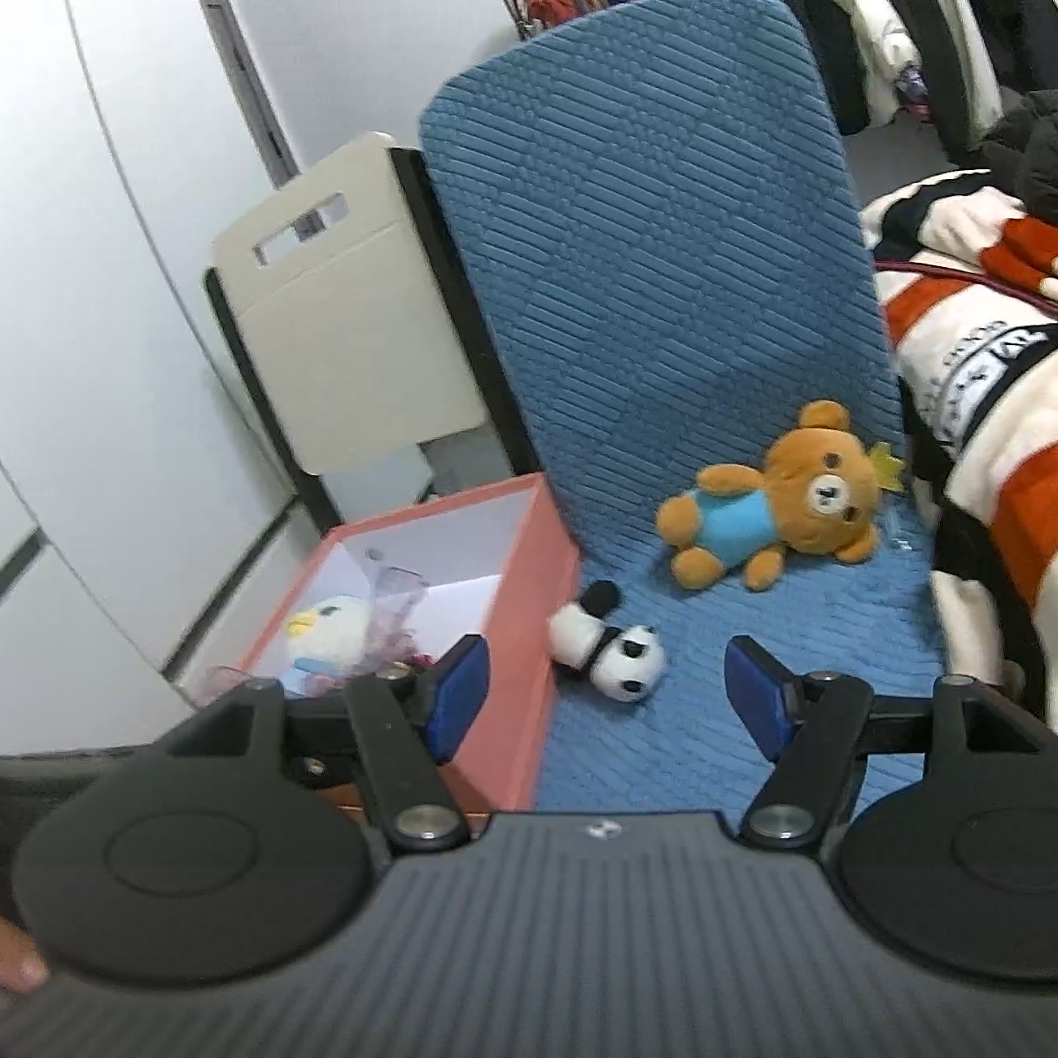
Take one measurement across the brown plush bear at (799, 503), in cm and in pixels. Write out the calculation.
True span ~ 22.7 cm
Edges: (676, 580), (888, 450)
Span in pixels = sqrt((888 - 676)**2 + (580 - 450)**2) = 249 px
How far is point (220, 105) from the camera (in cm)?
67.6
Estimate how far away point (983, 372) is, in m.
0.41
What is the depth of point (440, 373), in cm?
61.0
